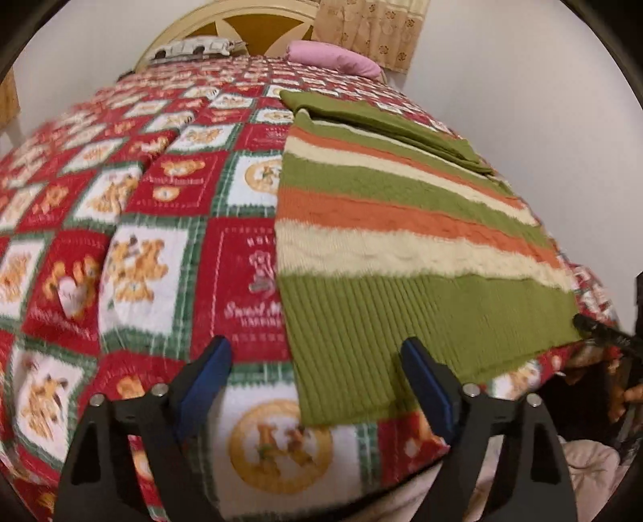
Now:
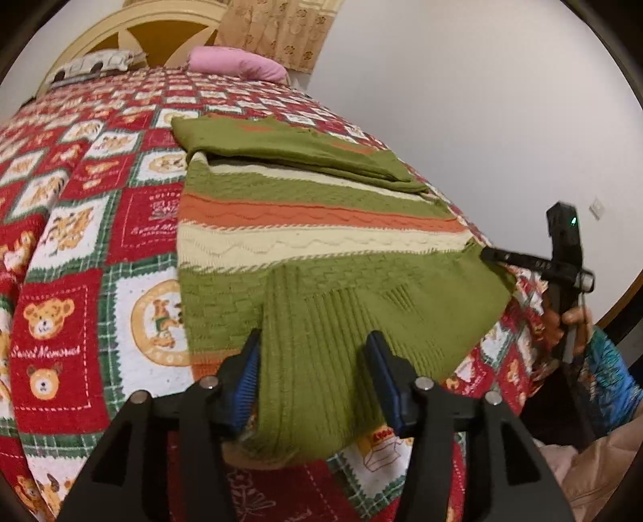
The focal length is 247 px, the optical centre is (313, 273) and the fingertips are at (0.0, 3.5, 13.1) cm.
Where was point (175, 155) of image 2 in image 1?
[284, 113]
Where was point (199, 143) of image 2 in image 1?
[303, 103]
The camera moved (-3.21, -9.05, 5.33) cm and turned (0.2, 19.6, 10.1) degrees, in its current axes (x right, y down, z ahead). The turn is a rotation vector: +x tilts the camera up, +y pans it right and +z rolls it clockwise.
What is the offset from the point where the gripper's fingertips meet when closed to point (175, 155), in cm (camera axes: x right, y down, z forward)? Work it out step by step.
Same point in image 1: (284, 113)
Lens distortion: too large to triangulate
Depth by eye ≈ 22.7 cm
Right of the camera ≈ -15.8 cm
Down from the camera ≈ -13.6 cm
From the fingertips = (right, down, depth) − fingertips = (-15.8, -13.6, 22.7) − (0.0, 3.5, 13.1) = (-15.8, -17.1, 9.6) cm
Would the fingertips close on that exact spot? no
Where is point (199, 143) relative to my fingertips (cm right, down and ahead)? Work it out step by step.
Same point in image 1: (303, 103)
Lens distortion: too large to triangulate
Depth by eye ≈ 20.2 cm
Right of the camera ≈ -11.4 cm
Down from the camera ≈ -13.0 cm
From the fingertips = (right, down, depth) − fingertips = (-11.4, -13.0, 20.2) − (0.0, 3.5, 13.1) = (-11.4, -16.5, 7.1) cm
Would the fingertips close on that exact spot? no
